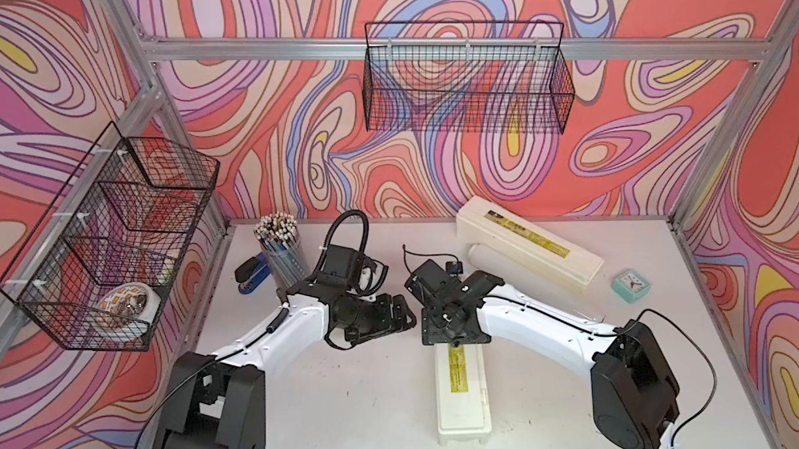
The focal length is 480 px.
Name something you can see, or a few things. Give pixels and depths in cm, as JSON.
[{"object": "blue stapler", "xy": [249, 272], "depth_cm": 106.4}]
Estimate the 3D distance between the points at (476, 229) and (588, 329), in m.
0.58
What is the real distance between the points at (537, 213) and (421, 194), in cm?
30.7
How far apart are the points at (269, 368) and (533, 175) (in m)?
0.85
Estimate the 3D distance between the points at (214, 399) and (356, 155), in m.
0.73
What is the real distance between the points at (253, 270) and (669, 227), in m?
1.03
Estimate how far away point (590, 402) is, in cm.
55.1
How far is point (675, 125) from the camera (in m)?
1.07
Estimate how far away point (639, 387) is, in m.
0.56
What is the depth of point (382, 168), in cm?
114.7
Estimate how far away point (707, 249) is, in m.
1.16
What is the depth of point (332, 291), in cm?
67.6
